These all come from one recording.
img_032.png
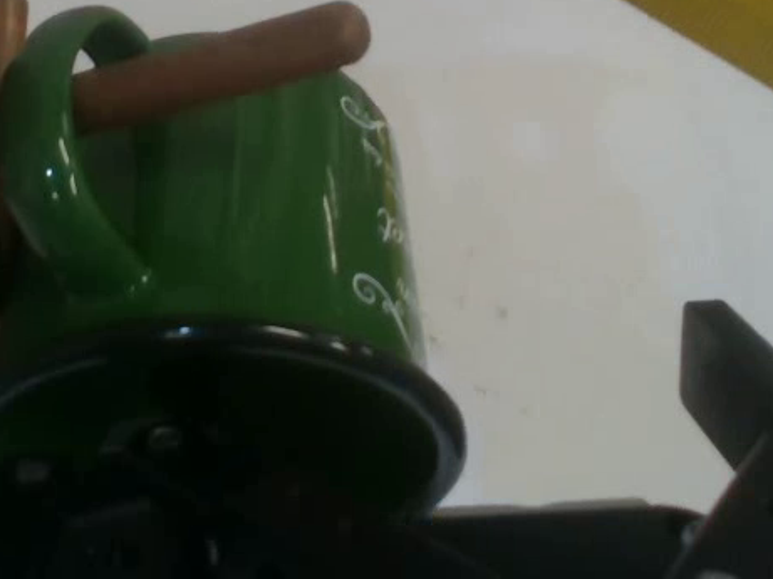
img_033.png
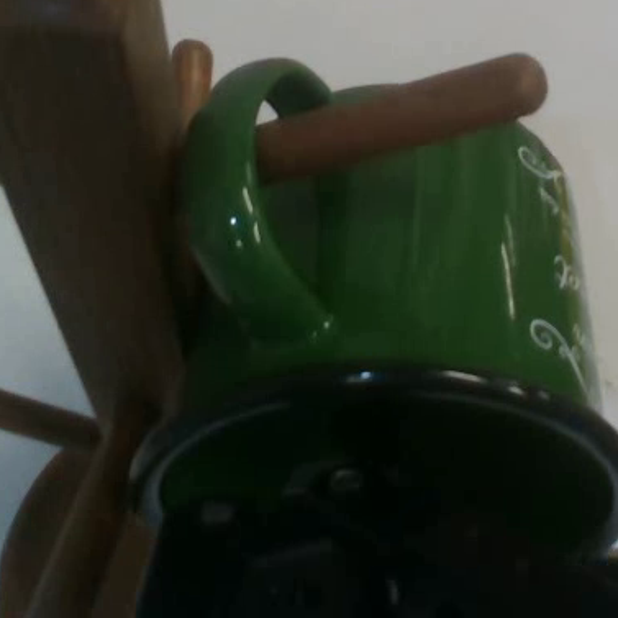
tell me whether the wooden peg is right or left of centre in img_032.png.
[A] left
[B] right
A
